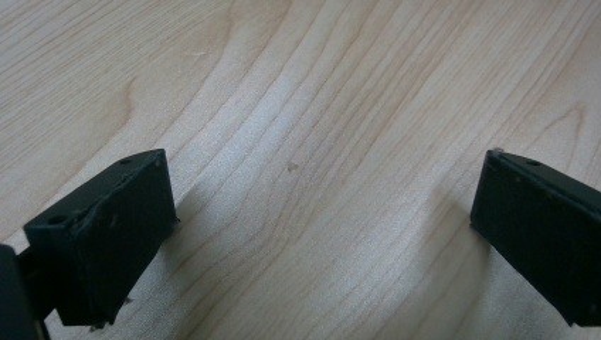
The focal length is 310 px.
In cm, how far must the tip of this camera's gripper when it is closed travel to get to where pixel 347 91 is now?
3.3

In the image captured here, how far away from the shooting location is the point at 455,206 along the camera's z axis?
0.10 meters

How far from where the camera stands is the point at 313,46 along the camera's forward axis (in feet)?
0.40

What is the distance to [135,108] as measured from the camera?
0.11m

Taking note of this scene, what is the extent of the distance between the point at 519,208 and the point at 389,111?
0.178ft

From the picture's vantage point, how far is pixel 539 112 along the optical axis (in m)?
0.11

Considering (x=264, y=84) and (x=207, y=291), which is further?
(x=264, y=84)

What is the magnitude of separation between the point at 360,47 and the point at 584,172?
9.0 cm

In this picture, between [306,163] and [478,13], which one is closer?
[306,163]

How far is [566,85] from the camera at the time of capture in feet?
0.38

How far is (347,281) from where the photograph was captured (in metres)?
0.09

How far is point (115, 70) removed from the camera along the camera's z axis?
0.12 metres

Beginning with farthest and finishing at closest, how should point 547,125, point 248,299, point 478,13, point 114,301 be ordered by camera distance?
1. point 478,13
2. point 547,125
3. point 248,299
4. point 114,301

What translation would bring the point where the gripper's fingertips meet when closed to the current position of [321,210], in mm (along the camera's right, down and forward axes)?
(-3, 11, -13)

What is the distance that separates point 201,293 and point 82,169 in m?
0.06

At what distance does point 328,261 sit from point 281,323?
22 mm

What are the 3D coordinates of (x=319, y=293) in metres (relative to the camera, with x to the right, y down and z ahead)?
(0.006, 0.036, 0.090)

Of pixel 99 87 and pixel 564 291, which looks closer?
pixel 564 291

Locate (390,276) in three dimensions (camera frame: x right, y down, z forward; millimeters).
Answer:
(27, 32, 91)

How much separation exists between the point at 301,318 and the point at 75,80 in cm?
11.8

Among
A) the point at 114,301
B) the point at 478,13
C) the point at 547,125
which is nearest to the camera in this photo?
the point at 114,301

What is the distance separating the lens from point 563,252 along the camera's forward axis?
0.204 ft

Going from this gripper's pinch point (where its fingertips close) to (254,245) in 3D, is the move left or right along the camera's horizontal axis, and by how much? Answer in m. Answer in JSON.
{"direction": "left", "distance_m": 0.024}

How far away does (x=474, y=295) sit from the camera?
0.09 m

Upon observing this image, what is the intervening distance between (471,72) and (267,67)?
7.9 centimetres

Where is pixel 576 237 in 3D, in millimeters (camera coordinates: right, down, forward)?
(54, 13, 60)

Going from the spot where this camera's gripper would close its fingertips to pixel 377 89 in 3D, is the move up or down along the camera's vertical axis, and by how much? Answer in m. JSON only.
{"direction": "up", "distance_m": 0.032}
